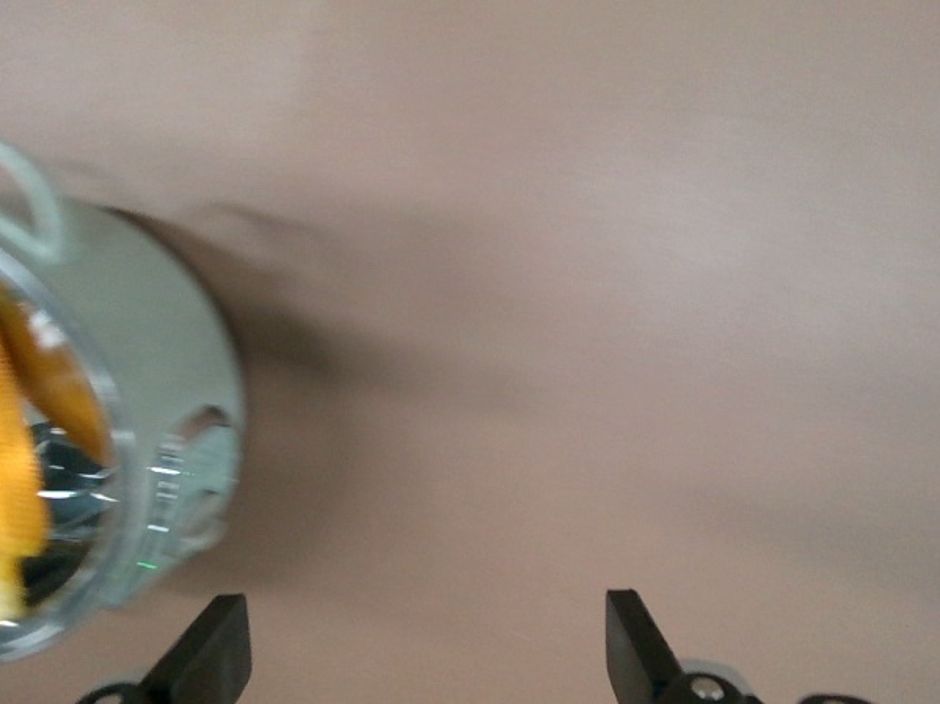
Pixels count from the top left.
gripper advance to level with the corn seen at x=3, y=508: 13.3 cm.
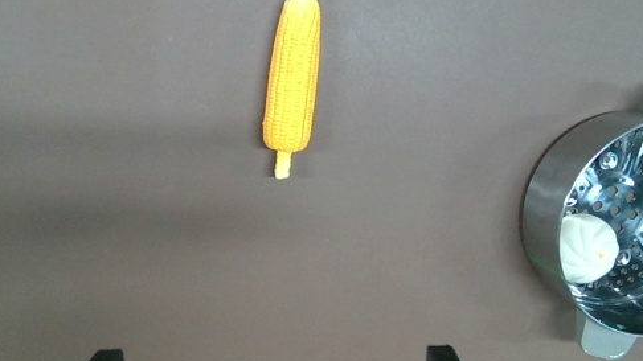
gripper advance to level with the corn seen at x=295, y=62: 35.4 cm.
